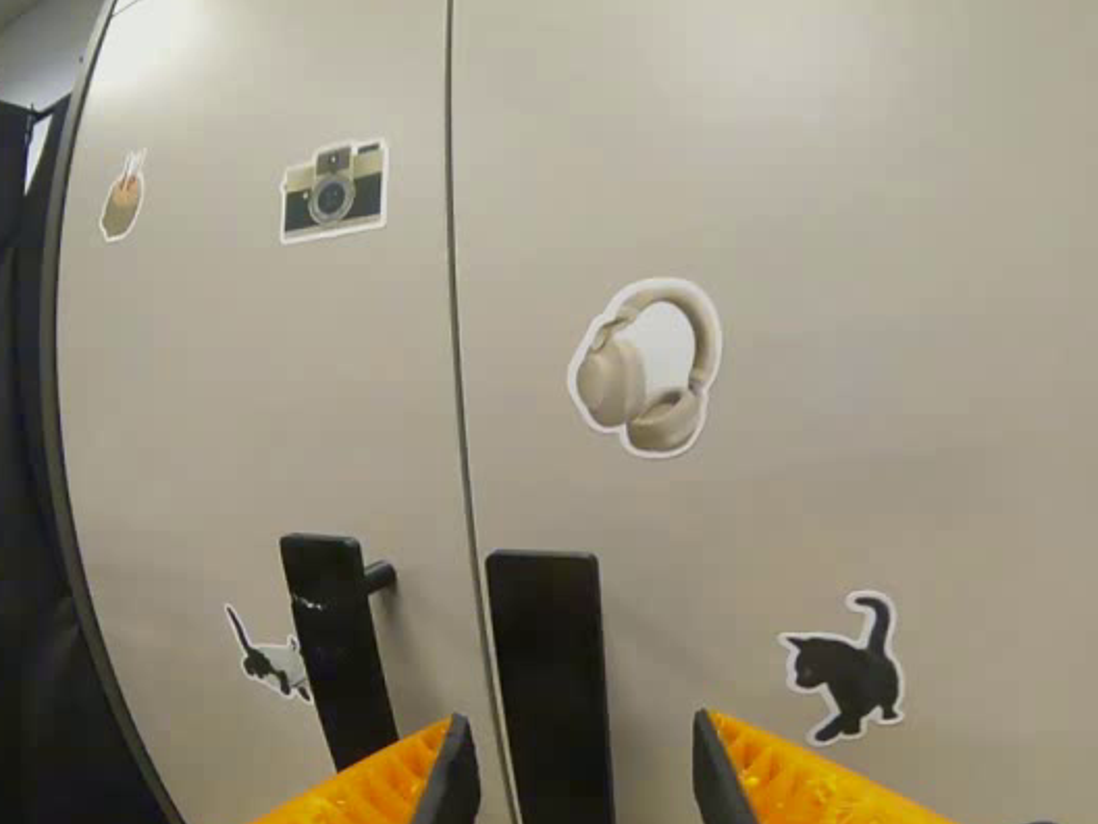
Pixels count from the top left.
Putting the black handle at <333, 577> into the spot the headphone sticker at <658, 421> currently occupies means moving it which way in the image, right or left? Return JSON.
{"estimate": "right"}
To spot the black handle near the beginning of an edge-to-edge sweep of the photo, should the sweep begin at the right or left edge? Return JSON.
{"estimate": "left"}
If the cat sticker at <843, 671> tows the headphone sticker at <658, 421> behind it, which way is the pair heading in the image, left or right? Return JSON.
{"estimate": "right"}
